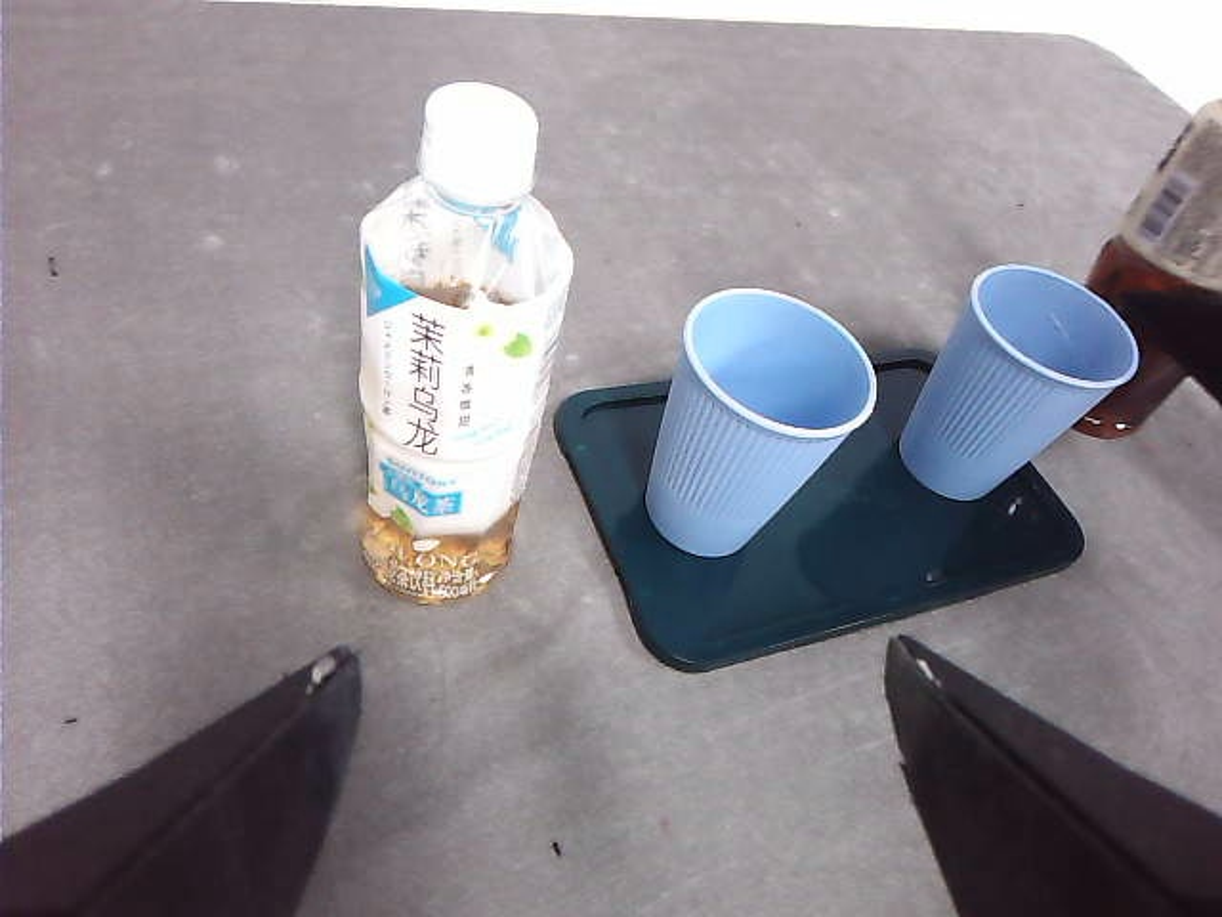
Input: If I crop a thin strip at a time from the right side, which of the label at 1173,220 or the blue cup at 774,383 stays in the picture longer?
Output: The blue cup
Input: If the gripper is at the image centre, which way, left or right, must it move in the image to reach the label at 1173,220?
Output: Right
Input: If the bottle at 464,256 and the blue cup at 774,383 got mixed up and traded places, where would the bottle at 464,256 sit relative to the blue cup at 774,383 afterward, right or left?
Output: Right
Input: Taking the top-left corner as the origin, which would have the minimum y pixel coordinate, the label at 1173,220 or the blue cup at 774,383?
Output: The label
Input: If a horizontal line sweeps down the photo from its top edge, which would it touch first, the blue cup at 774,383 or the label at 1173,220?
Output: The label
